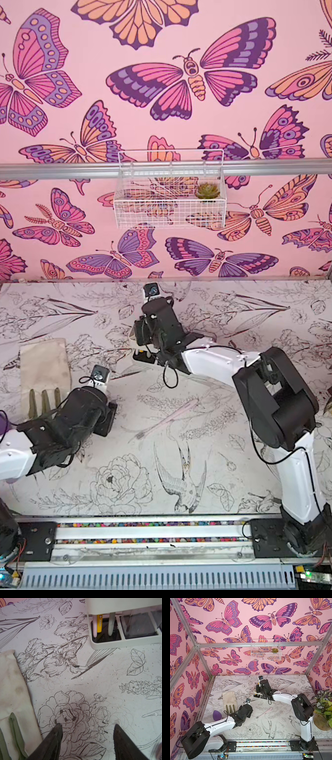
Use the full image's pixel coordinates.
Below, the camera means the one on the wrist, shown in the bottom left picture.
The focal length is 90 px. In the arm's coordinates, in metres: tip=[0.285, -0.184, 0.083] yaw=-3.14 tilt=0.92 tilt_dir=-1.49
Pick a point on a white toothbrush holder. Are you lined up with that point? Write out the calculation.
White toothbrush holder: pixel (109, 645)
Spot straight below the gripper: (92, 726)
Error right in the picture ~ 0.045 m
Error up in the picture ~ 0.156 m
Picture right, in the arm's axes = (cos(yaw), sin(yaw)) = (cos(-3.14), sin(-3.14)) = (-1.000, -0.002)
Picture up, in the arm's axes = (-sin(yaw), cos(yaw)) = (0.002, -1.000)
Move = error right * picture right + error up * picture up = 0.045 * (-1.000, -0.002) + 0.156 * (0.002, -1.000) = (-0.045, -0.156) m
New position = tip + move = (0.285, -0.184) + (-0.045, -0.156) = (0.240, -0.340) m
Length of the move = sqrt((-0.045)**2 + (-0.156)**2) = 0.162 m
Lined up (within 0.02 m)? 0.162 >= 0.02, so no
